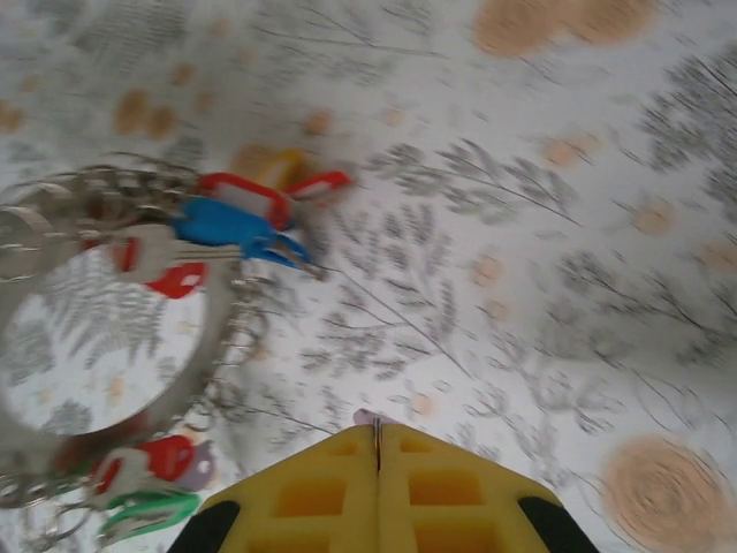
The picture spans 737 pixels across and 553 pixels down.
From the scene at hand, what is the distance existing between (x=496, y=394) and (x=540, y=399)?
0.058 ft

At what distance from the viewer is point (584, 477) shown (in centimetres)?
17.3

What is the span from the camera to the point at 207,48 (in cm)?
32.3

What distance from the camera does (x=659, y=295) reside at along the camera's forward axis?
0.174 meters

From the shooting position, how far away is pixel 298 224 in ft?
0.842

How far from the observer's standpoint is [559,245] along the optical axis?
0.635ft

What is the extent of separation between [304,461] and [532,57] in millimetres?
215

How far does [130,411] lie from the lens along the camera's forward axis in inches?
11.29

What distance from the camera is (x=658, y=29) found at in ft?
0.632

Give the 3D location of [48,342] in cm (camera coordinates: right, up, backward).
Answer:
(-24.6, -5.1, -33.9)

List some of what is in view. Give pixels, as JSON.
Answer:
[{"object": "keyring", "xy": [69, 461]}]

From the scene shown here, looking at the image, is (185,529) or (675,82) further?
(675,82)

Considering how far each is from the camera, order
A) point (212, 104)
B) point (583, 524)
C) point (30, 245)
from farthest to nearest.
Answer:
point (212, 104) > point (583, 524) > point (30, 245)

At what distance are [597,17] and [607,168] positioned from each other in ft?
0.245

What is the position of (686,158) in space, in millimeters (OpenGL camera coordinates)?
(126, 47, -178)

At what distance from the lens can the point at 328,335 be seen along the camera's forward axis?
234 millimetres

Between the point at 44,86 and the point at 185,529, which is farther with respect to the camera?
the point at 44,86

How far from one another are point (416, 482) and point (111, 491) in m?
0.175
